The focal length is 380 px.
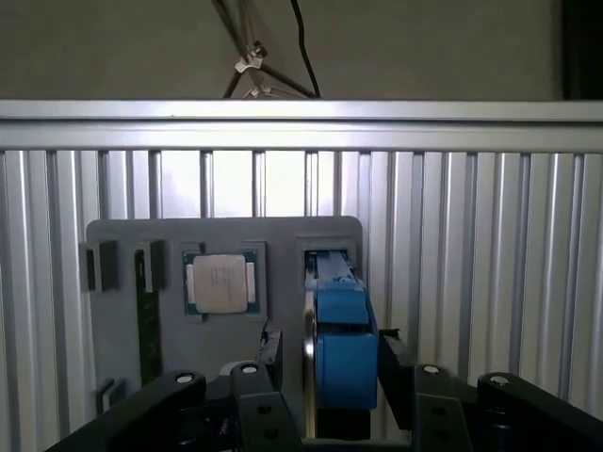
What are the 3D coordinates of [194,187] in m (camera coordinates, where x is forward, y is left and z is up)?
(0.279, 0.079, 0.032)

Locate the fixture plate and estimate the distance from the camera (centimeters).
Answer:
(118, 325), 27.7 centimeters

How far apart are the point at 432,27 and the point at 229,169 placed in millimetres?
1043

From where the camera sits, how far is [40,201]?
0.922ft

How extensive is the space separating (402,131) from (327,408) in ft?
0.69

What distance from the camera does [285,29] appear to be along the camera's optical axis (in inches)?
41.76

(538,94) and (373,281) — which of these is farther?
(538,94)

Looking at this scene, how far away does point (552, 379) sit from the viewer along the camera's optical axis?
0.29 meters

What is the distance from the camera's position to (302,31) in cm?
105.4

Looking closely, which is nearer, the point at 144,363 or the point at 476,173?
the point at 144,363

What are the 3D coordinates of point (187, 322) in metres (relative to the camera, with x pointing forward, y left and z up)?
(0.276, 0.084, -0.068)

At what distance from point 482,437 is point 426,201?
19.8cm

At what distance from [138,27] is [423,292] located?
3.880ft

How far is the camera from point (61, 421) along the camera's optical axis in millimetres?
289

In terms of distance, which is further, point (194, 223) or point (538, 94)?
point (538, 94)

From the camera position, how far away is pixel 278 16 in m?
1.06

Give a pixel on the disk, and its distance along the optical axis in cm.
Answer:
[344,330], 13.8 cm

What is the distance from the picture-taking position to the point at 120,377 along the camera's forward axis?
0.917 ft

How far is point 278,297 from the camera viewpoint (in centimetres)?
27.6
